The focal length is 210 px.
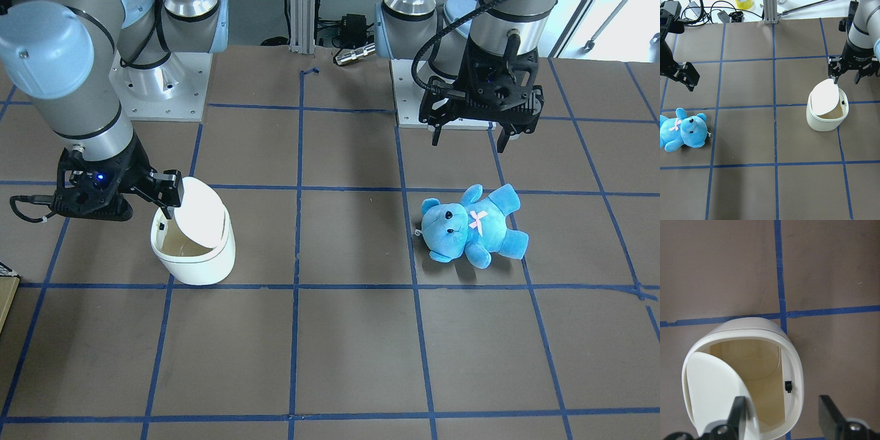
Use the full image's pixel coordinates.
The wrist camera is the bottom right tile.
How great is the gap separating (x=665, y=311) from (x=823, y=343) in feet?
0.88

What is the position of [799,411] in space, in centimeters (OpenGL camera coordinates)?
(3.2, -9.0, -23.5)

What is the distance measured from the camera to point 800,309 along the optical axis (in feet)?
1.14

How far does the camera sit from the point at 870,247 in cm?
32.9

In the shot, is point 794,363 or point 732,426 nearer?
point 732,426

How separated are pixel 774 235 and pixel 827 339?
7.43 inches

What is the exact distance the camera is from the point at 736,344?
35.3 centimetres

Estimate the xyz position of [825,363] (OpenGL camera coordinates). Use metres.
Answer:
(0.097, -0.058, -0.369)

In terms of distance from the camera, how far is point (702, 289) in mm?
335

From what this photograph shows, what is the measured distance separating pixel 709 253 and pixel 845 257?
21.0 cm

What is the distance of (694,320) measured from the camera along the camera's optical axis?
346 millimetres

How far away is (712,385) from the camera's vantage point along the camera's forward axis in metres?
0.20

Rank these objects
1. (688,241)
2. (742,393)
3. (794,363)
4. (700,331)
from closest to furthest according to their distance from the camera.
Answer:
(742,393), (794,363), (688,241), (700,331)

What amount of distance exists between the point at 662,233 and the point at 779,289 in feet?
0.65

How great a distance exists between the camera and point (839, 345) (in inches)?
14.27

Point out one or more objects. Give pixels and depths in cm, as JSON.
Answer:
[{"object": "raised lid", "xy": [712, 389], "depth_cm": 20.0}]

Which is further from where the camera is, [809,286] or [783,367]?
[809,286]

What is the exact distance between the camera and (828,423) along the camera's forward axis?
0.444 ft
